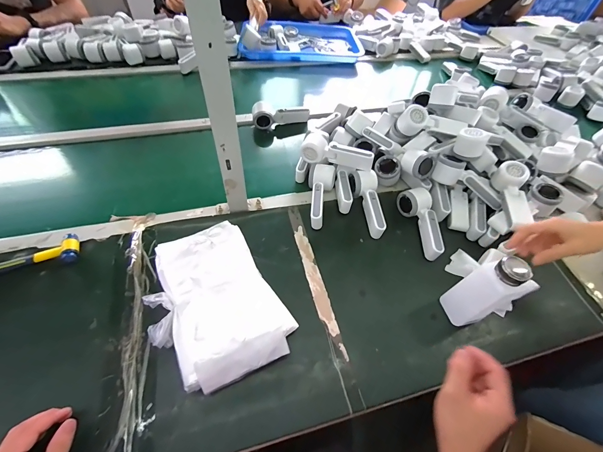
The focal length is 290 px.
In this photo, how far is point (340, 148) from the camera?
2.156 feet

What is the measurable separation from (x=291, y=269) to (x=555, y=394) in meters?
0.701

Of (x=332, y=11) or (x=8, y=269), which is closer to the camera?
(x=8, y=269)

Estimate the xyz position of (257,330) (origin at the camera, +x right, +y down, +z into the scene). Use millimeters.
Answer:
(-67, 159, 437)

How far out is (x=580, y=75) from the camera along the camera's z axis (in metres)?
1.016

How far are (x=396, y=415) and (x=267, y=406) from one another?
29.07 inches

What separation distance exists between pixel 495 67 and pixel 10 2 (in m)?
1.938

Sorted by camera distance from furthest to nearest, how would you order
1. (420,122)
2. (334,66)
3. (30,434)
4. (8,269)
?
(334,66) → (420,122) → (8,269) → (30,434)

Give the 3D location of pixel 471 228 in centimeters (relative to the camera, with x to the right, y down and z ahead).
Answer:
(36.5, 0.6, 61.4)

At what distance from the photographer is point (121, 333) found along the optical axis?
473mm

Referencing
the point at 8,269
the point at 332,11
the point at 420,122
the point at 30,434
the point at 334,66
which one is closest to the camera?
the point at 30,434

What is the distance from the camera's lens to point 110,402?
41.0cm

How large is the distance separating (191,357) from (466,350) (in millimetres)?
370

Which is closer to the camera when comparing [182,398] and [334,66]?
[182,398]

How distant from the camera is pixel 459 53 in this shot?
1.213 metres

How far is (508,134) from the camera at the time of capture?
702mm

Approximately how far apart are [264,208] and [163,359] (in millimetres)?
343

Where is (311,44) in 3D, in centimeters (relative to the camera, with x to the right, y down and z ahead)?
(4.3, -74.7, 118.4)

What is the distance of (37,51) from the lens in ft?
3.104

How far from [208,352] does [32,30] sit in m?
1.324

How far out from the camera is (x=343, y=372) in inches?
17.95

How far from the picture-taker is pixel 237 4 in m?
1.162

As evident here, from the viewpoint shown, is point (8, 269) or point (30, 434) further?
point (8, 269)
